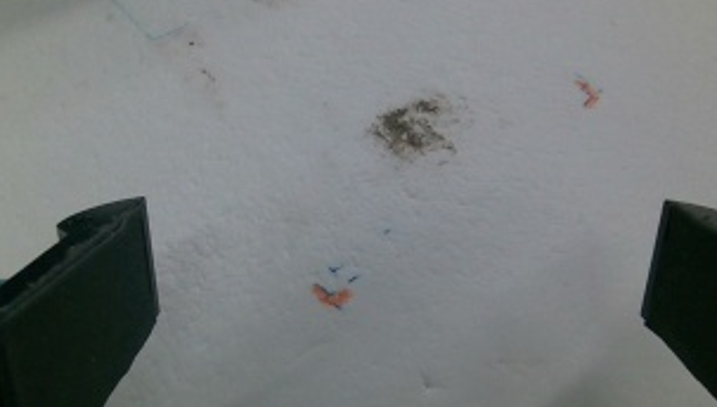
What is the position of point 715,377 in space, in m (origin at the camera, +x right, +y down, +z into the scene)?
(0.055, 0.027, 0.081)

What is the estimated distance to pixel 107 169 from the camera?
140mm

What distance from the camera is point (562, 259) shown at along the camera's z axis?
13.1cm

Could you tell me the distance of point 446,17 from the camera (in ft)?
0.575

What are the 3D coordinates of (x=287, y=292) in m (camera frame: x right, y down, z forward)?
(-0.017, 0.021, 0.124)

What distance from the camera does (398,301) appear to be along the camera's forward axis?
0.124 meters

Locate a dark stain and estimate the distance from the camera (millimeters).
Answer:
[415, 128], 150 millimeters

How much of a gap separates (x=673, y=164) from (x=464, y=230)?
6.6 cm

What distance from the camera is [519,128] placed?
0.497ft

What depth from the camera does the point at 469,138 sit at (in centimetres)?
14.9

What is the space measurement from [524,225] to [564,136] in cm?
3.4

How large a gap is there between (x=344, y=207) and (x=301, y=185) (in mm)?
13

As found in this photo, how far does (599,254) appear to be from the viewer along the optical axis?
0.132 meters

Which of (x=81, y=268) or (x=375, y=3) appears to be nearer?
(x=81, y=268)

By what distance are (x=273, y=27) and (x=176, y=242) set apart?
0.271ft

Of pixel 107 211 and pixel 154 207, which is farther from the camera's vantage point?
pixel 154 207

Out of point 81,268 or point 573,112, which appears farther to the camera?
point 573,112

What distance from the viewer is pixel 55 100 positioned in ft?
0.500
